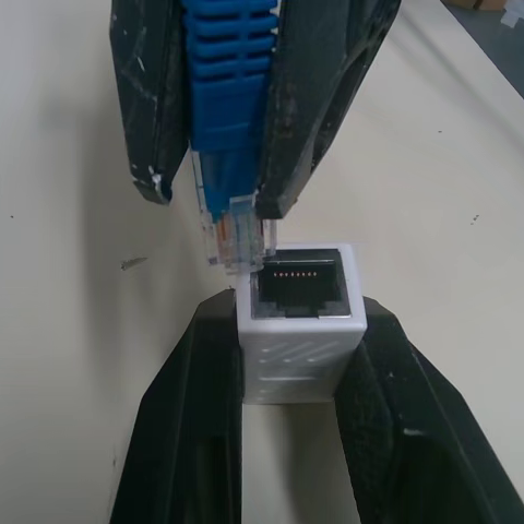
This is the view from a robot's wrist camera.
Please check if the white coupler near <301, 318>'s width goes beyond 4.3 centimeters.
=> no
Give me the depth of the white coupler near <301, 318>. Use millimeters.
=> 70 millimeters
